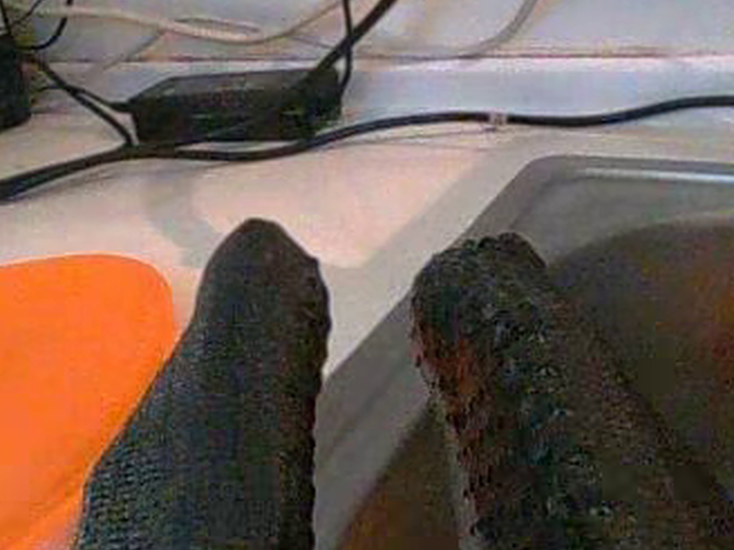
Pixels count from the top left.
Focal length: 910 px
Prompt: Quick one: how much further out is the spot at pixel 52,133 than the spot at pixel 471,222? Tell me briefly.
Response: Roughly 21.3 cm.

Prompt: Work out which of the spot at pixel 215,41 and the spot at pixel 426,177 is closer to the camera. Answer in a sentence.
Response: That would be the spot at pixel 426,177.

Prompt: I'd like the distance from the camera to the spot at pixel 582,515. Tell me briefly.
Response: Roughly 6.4 cm from the viewpoint.

Prompt: Which is the far one, the spot at pixel 647,490 or the spot at pixel 365,504? Tell me briefly.
Response: The spot at pixel 365,504, by depth.

Prompt: What's the 3D distance the spot at pixel 52,133 to the spot at pixel 582,515? Tell me briefly.
Response: About 61.6 cm.

